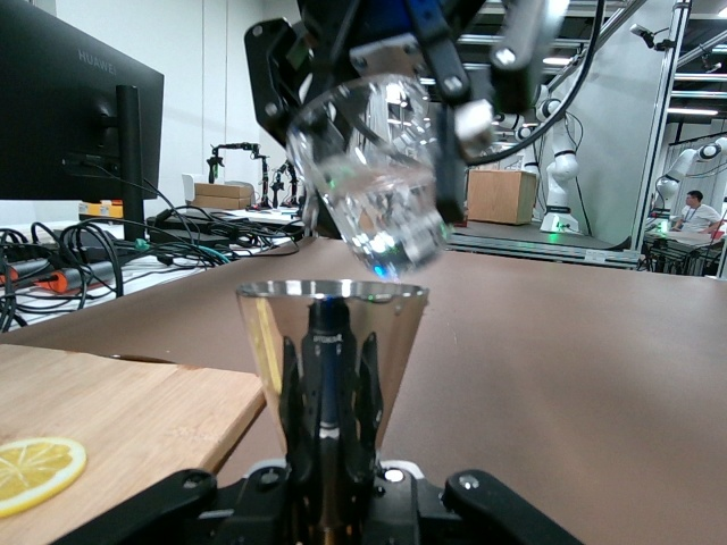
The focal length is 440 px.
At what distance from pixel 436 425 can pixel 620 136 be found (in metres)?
2.335

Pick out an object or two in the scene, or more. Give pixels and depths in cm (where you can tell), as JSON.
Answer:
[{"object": "glass beaker", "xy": [370, 172]}, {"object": "cone cup", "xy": [331, 340], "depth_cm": 9.6}]

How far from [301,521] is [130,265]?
0.821 m

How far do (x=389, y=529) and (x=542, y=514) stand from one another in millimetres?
38

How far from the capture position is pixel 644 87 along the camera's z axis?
1942mm

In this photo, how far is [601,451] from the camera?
314 millimetres

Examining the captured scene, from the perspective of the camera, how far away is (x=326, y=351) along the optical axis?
0.315 feet

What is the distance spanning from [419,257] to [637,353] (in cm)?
45.8

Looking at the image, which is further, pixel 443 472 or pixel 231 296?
pixel 231 296

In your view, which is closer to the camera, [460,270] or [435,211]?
[435,211]

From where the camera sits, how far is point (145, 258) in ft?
2.868

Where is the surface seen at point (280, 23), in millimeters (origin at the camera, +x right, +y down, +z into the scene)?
(-49, -142, 243)

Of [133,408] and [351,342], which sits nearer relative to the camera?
[351,342]

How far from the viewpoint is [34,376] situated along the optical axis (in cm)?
32.2

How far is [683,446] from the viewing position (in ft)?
1.076

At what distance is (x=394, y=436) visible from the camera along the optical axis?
0.313 m

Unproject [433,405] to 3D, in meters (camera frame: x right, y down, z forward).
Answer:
(0.054, 0.106, 0.362)

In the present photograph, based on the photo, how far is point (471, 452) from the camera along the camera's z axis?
300mm
